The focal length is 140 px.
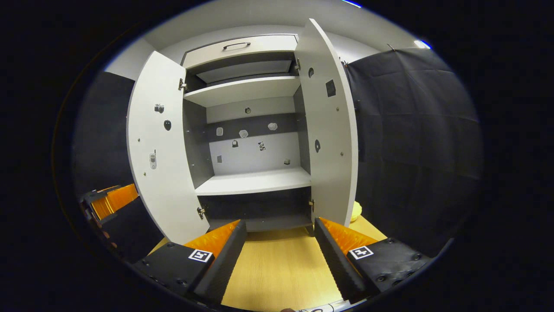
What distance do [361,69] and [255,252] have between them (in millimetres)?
1535

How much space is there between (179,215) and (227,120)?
0.554 m

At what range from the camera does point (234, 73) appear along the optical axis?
0.574 meters

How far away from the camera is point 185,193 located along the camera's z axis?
1.325 feet

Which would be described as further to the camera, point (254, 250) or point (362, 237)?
point (254, 250)

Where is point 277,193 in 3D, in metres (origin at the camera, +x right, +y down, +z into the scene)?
(-0.004, 0.221, 0.761)

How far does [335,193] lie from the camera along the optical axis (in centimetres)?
28.7

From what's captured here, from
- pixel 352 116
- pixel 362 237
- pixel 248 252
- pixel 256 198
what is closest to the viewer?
pixel 362 237

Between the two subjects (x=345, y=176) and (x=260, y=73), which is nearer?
(x=345, y=176)

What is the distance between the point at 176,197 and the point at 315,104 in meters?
0.527

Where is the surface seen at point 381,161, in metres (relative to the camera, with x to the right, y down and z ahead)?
(0.774, 0.020, 0.828)

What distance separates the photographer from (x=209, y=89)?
420 millimetres

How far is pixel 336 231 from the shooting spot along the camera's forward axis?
103 mm

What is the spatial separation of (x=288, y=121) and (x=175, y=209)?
26.04 inches

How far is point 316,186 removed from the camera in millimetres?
433

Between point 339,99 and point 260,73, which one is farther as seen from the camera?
point 260,73

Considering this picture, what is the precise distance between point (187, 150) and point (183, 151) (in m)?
0.039

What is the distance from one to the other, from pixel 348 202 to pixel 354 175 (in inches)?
2.38

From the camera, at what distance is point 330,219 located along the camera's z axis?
0.317 metres

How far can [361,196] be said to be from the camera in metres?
0.911

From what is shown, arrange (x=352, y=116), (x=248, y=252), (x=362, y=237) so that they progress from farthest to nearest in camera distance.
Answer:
1. (x=248, y=252)
2. (x=352, y=116)
3. (x=362, y=237)

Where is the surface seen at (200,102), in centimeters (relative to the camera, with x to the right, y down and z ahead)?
(-36.8, -30.6, 53.1)

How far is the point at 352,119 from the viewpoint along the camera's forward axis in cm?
19.3
